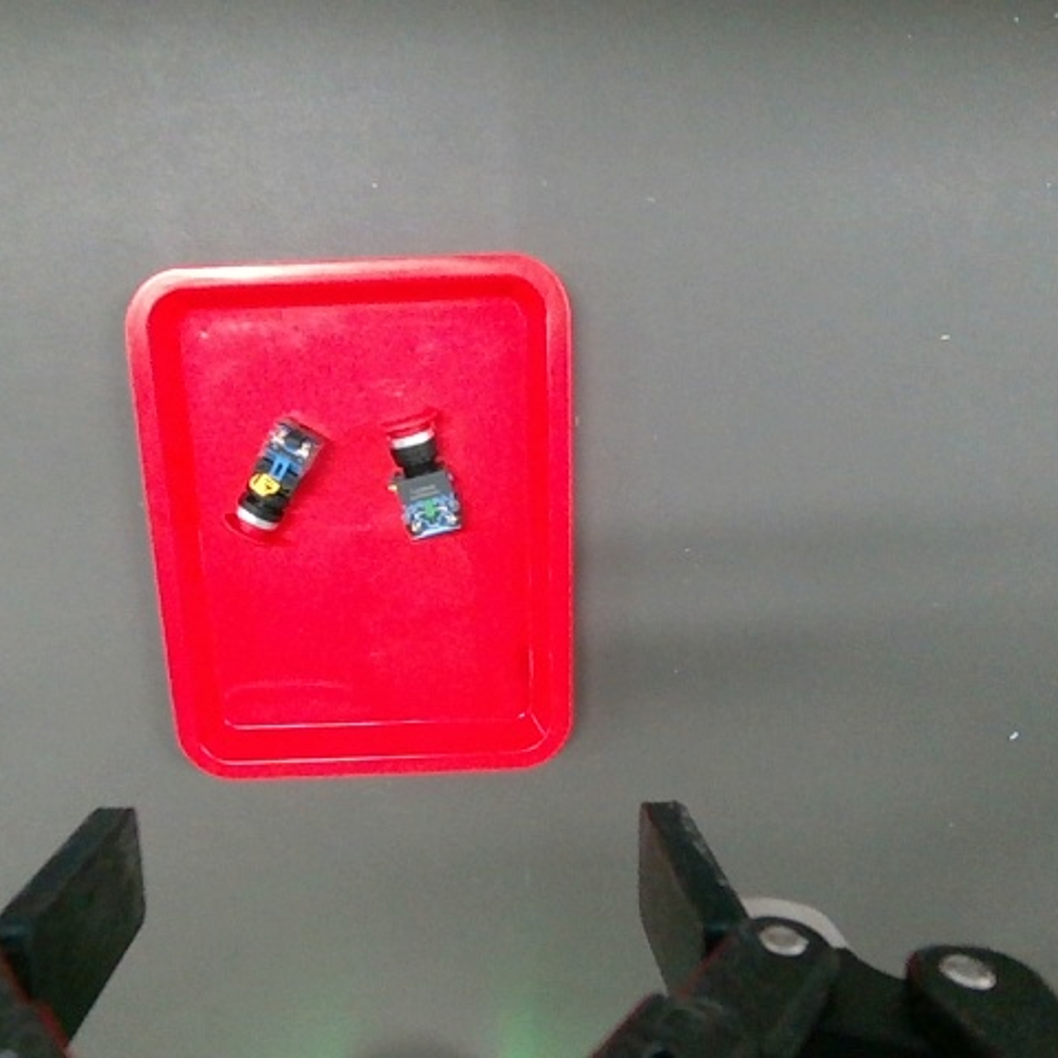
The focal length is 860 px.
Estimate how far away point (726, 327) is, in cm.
53.7
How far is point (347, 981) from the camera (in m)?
0.654
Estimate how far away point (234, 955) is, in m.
0.646
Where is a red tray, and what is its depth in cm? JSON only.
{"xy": [340, 644], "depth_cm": 58.4}
